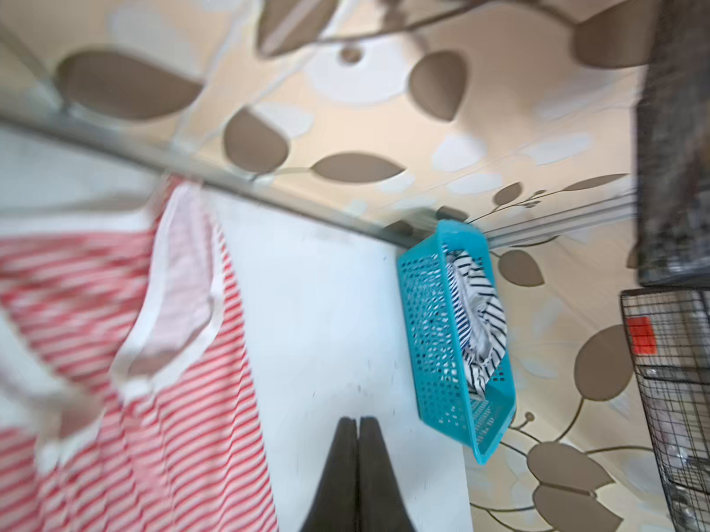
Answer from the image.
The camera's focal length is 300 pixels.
Prompt: Looking at this photo, is the point at (527, 31) or the point at (468, 494) farther from where the picture was taken?
Response: the point at (468, 494)

Prompt: How much distance lies between the point at (576, 76) and the point at (515, 33), point to point in millimeters?
Response: 87 millimeters

Prompt: When you look at this picture and think about how far things are from the camera, which would you say is nearer, the point at (505, 20) or the point at (576, 76)?
Response: the point at (505, 20)

Prompt: Determine the distance from the point at (468, 494) to the point at (165, 229). (Unit: millimeters)
Response: 699 millimeters

